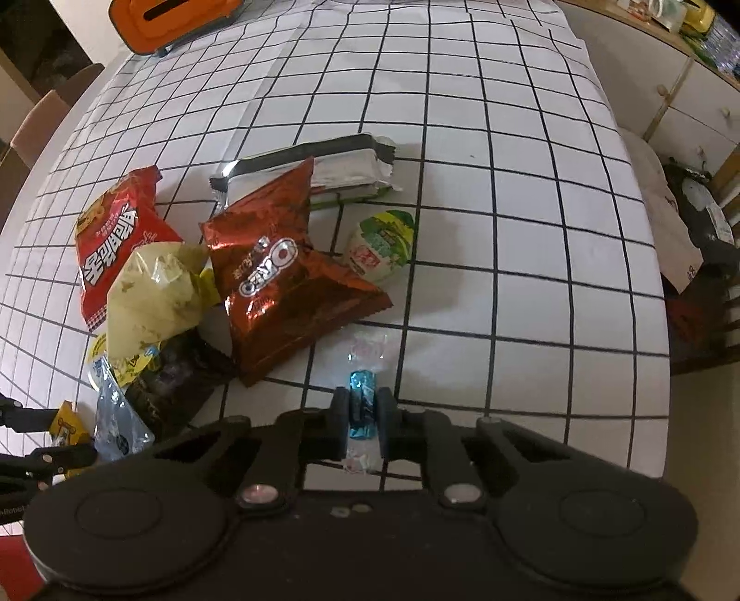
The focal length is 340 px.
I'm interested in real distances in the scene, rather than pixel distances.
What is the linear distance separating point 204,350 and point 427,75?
27.5cm

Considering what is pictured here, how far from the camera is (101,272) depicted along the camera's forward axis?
7.51 inches

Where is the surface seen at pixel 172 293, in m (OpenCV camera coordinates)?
(-0.093, -0.010, 0.149)

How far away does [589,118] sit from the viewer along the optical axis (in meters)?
0.211

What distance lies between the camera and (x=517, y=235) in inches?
7.42

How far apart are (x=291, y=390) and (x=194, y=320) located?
0.065 metres

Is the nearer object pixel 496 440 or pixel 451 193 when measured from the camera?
pixel 496 440

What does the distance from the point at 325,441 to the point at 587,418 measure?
0.488 feet

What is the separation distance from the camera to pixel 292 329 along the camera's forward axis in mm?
166

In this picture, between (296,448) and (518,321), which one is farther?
(518,321)

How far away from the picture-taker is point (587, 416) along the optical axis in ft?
0.502

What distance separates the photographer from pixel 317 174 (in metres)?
0.194

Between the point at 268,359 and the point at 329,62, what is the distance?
0.280 m

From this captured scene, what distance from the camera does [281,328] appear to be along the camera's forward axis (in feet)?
0.539

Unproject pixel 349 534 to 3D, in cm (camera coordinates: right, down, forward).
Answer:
(-0.2, 3.6, 4.8)

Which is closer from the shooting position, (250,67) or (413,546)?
(413,546)

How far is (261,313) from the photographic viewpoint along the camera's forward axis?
0.159 metres

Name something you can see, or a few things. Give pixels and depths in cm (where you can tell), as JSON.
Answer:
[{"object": "silver-and-black flat pack", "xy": [324, 172], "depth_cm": 19.4}, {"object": "orange box", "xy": [177, 19]}, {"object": "green-and-white cup snack", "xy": [381, 247], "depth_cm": 17.9}, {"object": "clear wrapper", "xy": [363, 392]}]
